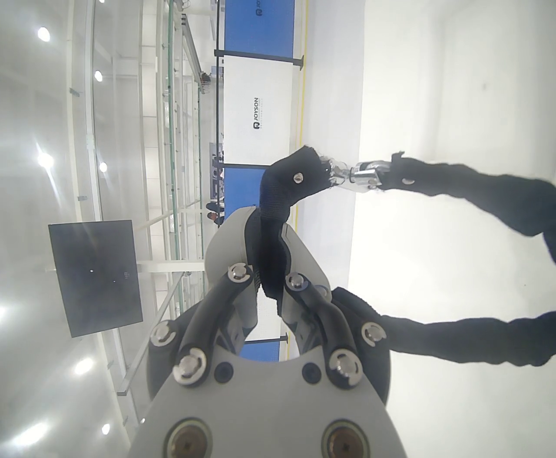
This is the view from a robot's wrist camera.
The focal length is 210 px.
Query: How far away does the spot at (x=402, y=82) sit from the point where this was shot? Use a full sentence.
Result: Seen from the camera, the spot at (x=402, y=82) lies at a depth of 15.1 in.
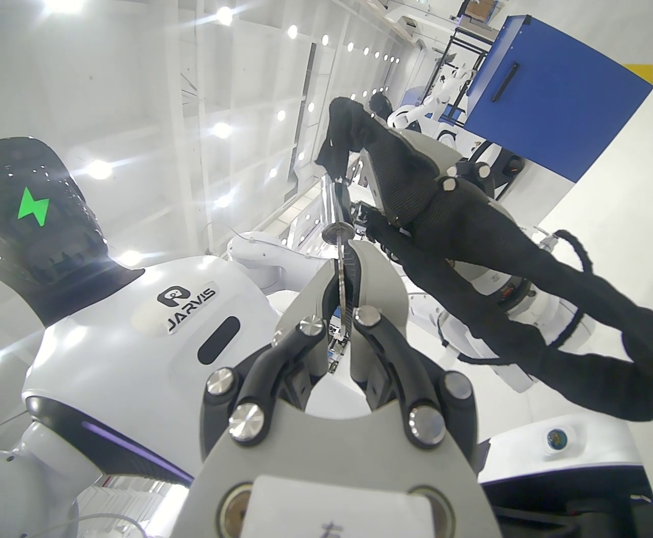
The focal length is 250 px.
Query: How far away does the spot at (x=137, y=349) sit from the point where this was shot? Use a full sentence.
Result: Seen from the camera, the spot at (x=137, y=349) lies at a depth of 9.9 in.
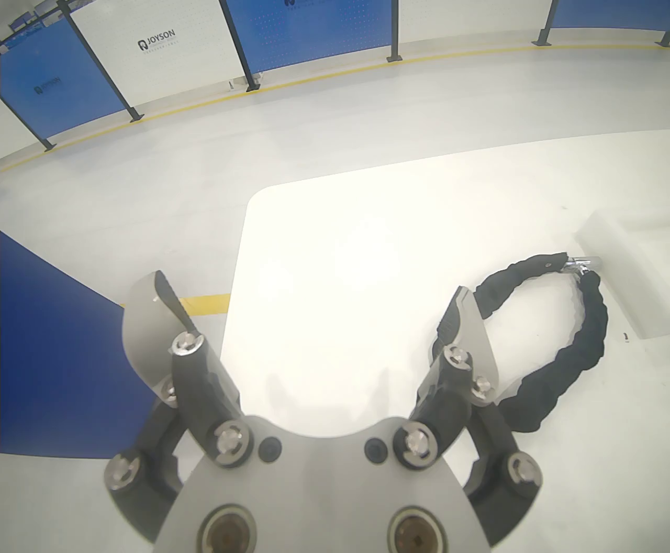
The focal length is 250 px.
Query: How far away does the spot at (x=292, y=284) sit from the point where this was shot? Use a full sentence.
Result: Seen from the camera, the spot at (x=292, y=284) lies at a depth of 14.8 in.
